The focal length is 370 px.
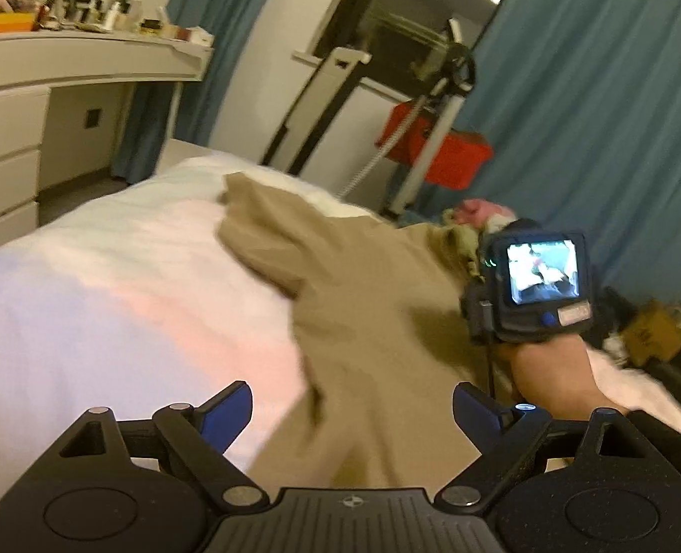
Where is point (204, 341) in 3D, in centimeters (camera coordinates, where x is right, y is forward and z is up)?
(-9.7, 25.2, -4.5)

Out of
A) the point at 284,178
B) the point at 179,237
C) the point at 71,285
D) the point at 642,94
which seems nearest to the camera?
the point at 71,285

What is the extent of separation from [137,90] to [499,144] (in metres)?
1.65

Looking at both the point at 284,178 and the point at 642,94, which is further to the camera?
the point at 642,94

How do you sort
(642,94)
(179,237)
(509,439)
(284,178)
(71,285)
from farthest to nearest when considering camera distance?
(642,94), (284,178), (179,237), (71,285), (509,439)

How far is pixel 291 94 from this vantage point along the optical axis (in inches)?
60.55

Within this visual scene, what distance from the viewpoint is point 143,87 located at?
1.43 m

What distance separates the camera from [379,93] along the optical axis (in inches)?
56.98

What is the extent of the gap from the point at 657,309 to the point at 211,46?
234.2 cm

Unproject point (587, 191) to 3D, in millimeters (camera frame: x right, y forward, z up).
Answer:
(1069, 1344, 391)

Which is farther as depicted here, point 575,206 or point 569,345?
point 575,206

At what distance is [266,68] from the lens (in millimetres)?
1497

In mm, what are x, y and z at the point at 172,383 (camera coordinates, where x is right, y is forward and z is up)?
(-107, 212, -66)

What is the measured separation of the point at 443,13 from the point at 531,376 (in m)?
1.73

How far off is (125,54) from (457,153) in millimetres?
1111

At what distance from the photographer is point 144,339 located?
0.738 feet

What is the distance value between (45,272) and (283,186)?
13.74 inches

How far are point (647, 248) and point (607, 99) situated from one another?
74.6 centimetres

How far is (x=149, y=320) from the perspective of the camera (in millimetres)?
237

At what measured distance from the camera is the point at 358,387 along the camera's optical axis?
27.4 cm

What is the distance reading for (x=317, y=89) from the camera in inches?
44.40

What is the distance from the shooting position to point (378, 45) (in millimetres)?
1487

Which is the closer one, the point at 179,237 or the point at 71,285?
the point at 71,285
